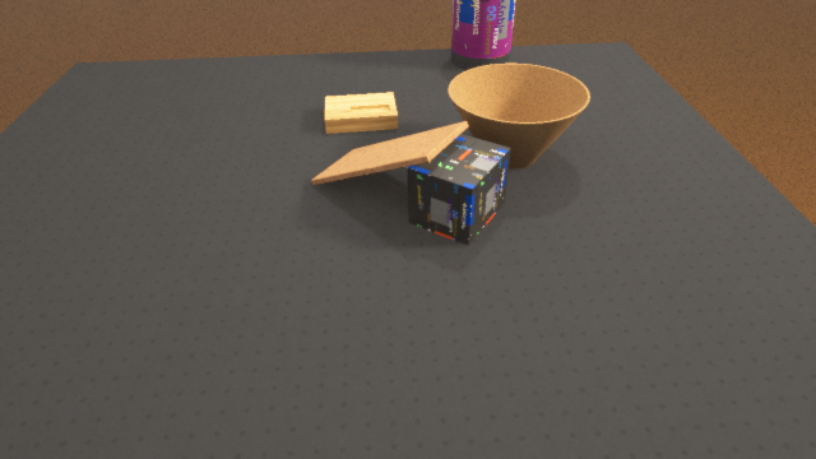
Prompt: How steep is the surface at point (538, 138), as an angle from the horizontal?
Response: 60 deg

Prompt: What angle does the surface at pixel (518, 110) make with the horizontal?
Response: 60 deg

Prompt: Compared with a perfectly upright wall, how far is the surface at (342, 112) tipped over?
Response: 88 deg

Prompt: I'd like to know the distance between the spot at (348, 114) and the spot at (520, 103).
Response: 16cm

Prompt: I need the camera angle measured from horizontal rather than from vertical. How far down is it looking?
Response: 39 deg

